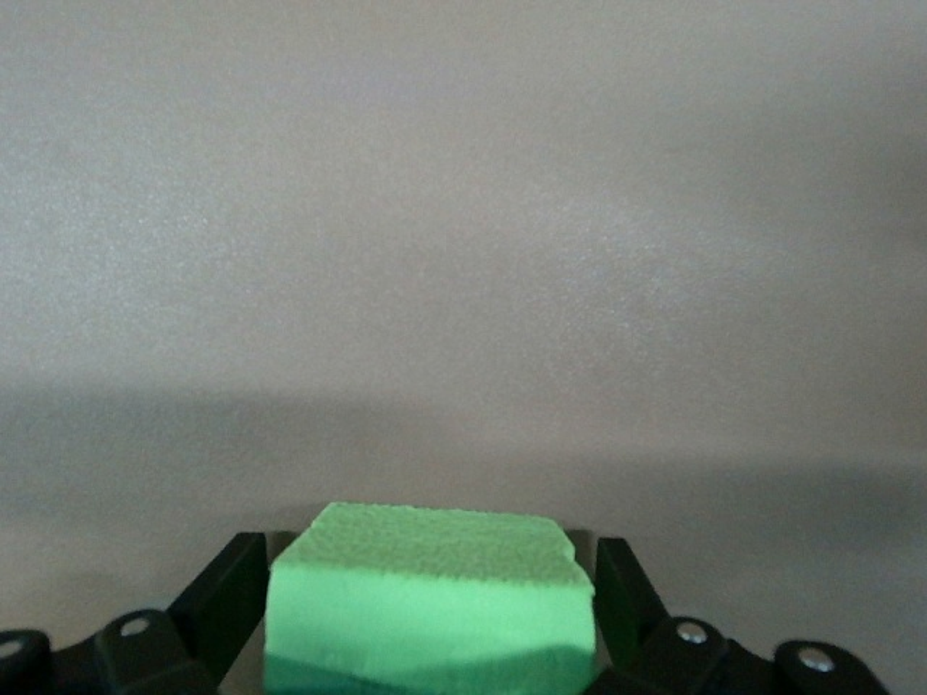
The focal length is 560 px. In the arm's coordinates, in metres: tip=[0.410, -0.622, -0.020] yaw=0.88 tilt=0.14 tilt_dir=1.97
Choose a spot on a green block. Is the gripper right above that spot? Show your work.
Green block: at (432, 594)
Going straight down, the gripper lands at: (432, 566)
Gap right in the picture ≈ 0.001 m
Gap up in the picture ≈ 0.013 m (measured parallel to the ground, though from here the point appears below the landing spot)
Picture right, in the arm's axes = (cos(yaw), sin(yaw)) = (cos(0.88), sin(0.88)) = (0.637, 0.771)
Picture up, in the arm's axes = (-sin(yaw), cos(yaw)) = (-0.771, 0.637)
Move = gap right * picture right + gap up * picture up = 0.001 * (0.637, 0.771) + 0.013 * (-0.771, 0.637) = (-0.009, 0.009) m
Target = tip + move = (0.410, -0.622) + (-0.009, 0.009) = (0.401, -0.613) m
Distance to move = sqrt((-0.009)^2 + 0.009^2) = 0.013 m
Lined up (within 0.02 m)? 0.013 < 0.02, so yes
